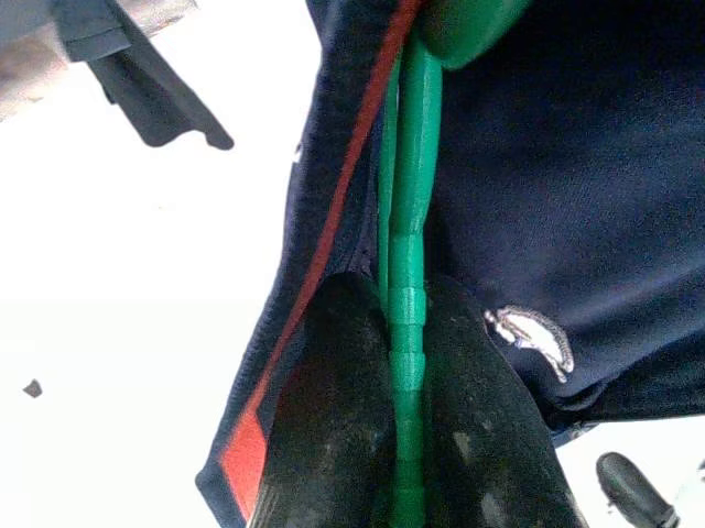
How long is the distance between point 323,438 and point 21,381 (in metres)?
1.02

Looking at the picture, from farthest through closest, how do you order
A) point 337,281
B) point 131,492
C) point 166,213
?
point 166,213, point 131,492, point 337,281

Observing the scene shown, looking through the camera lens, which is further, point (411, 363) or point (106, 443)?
point (106, 443)

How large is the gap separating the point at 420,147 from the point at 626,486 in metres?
0.88

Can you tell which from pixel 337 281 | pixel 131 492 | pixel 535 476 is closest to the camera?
pixel 535 476

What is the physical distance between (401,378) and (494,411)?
0.046ft

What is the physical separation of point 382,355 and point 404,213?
2.2cm

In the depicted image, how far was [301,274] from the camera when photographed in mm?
69

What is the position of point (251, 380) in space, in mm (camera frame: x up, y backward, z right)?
(-21, -80, -19)

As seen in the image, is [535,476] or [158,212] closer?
[535,476]

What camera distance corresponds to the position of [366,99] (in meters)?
0.06

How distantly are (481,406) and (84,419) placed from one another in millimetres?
988

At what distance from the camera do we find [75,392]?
0.86 m

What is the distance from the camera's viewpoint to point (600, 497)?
742 millimetres

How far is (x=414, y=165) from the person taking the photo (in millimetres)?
65

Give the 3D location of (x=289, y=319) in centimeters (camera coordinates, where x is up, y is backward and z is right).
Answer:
(-0.9, -7.4, -1.2)

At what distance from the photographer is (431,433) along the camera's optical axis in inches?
2.41

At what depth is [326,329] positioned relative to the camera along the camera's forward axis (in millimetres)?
70

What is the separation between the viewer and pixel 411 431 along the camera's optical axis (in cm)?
6.5

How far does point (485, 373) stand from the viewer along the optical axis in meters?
0.06

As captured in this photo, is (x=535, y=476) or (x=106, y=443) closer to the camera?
(x=535, y=476)

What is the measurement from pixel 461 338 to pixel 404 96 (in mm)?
36

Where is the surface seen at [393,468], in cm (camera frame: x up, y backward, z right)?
(-2.8, -6.1, 0.5)
